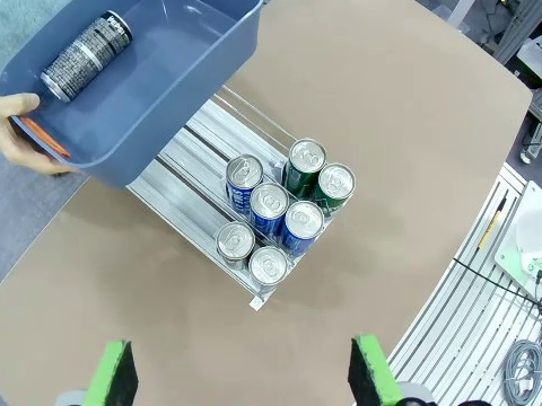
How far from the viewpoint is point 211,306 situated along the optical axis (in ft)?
2.063

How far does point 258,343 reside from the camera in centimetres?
61.7

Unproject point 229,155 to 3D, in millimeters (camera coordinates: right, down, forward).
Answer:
(-70, -83, 695)

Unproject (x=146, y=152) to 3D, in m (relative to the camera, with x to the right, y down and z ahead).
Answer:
(-0.131, -0.054, 0.414)

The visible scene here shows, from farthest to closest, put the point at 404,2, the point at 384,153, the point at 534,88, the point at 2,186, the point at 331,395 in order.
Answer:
the point at 534,88
the point at 2,186
the point at 404,2
the point at 384,153
the point at 331,395

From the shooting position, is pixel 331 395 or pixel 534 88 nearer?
pixel 331 395

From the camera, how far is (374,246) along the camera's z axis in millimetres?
674

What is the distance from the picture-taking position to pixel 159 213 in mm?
660

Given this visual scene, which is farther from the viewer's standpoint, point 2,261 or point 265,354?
point 2,261

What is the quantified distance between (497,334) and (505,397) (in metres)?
0.151

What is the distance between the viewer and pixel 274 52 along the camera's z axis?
769 millimetres

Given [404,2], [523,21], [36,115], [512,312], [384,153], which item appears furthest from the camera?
[523,21]

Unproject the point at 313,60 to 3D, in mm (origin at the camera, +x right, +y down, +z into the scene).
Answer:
(86, -282, 770)

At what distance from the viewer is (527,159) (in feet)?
5.584

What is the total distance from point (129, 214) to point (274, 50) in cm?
42.3

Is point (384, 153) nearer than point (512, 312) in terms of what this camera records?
Yes

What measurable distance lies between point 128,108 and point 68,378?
45.4 cm

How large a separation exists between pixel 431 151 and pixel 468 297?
32.8cm

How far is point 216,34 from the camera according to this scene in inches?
19.68

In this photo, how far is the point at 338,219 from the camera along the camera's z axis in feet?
2.239

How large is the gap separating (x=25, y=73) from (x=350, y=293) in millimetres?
574

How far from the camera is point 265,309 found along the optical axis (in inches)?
24.92

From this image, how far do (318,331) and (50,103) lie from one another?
0.520 metres
